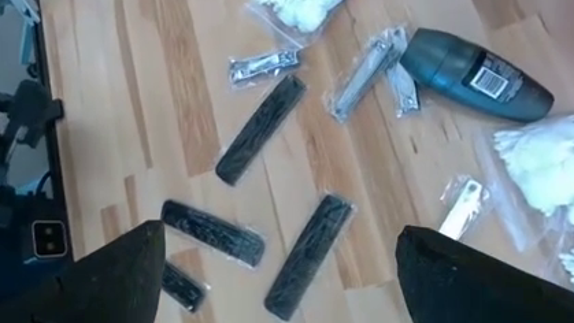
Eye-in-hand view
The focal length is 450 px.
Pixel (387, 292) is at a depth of 0.39 m.
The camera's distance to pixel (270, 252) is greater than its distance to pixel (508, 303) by 0.36 m.
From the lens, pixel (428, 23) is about 0.40 m away.
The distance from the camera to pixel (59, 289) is 0.07 m.
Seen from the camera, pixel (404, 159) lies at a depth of 0.40 m.
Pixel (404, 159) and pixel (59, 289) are 0.36 m apart.
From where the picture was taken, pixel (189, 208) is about 0.47 m away.
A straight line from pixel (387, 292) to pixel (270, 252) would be 0.11 m long.
